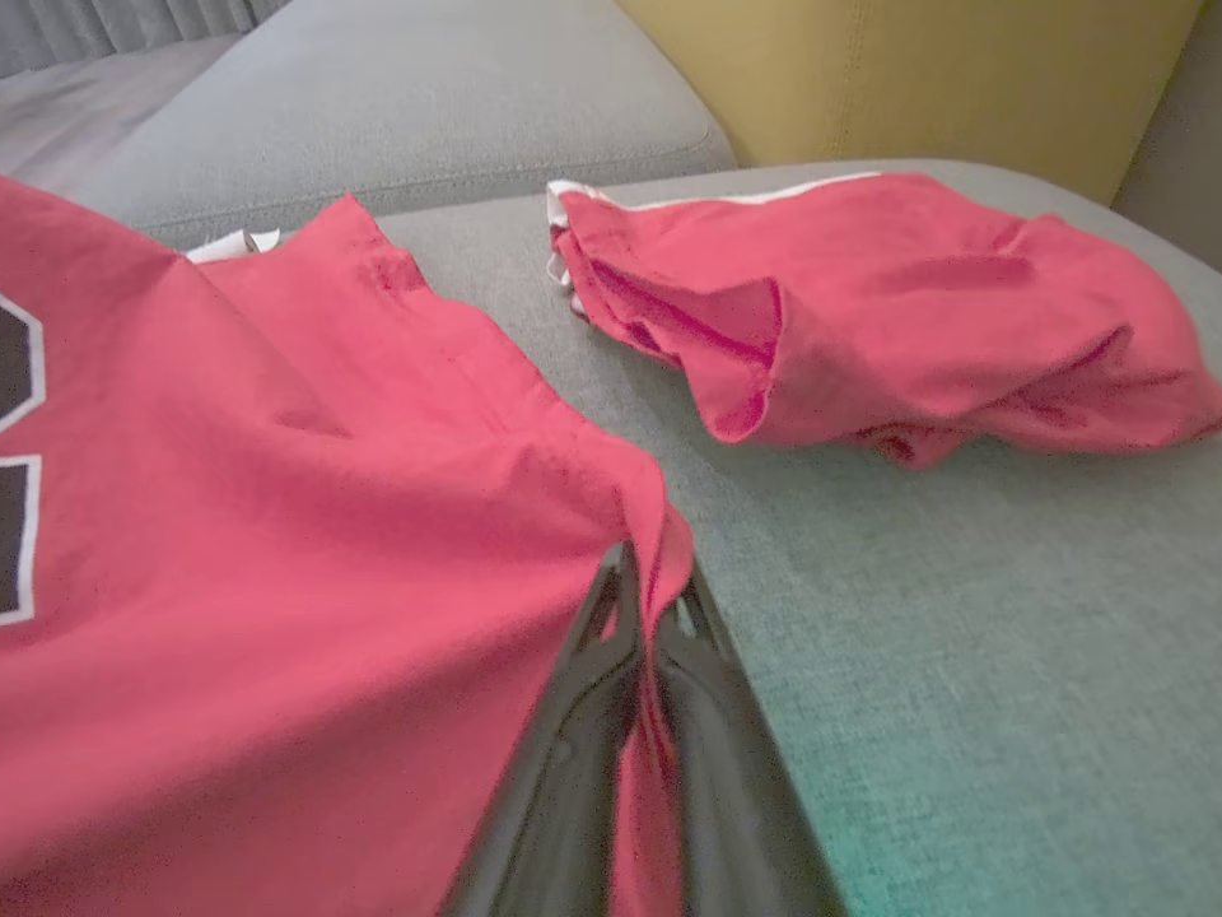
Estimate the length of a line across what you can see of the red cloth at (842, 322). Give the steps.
Physical span ≈ 15.6 cm
Opposite edges: (600, 328), (1185, 314)
Span in pixels = √((1185 - 600)² + (328 - 314)²) = 585 px
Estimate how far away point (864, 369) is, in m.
0.130
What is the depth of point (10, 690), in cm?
11.7
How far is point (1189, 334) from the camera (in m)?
0.156
